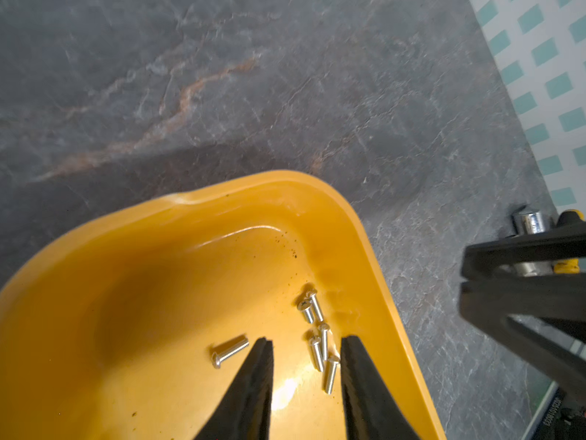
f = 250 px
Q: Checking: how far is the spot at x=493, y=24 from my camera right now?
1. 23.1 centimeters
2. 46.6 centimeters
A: 2. 46.6 centimeters
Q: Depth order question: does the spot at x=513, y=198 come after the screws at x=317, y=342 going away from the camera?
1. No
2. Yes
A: 2. Yes
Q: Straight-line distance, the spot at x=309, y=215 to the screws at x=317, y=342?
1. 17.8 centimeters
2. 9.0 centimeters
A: 2. 9.0 centimeters
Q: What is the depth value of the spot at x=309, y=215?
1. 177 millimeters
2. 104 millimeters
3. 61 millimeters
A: 1. 177 millimeters
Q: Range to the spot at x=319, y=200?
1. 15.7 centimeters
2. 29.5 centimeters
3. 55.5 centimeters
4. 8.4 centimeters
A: 1. 15.7 centimeters
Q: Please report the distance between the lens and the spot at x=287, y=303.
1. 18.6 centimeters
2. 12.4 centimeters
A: 1. 18.6 centimeters
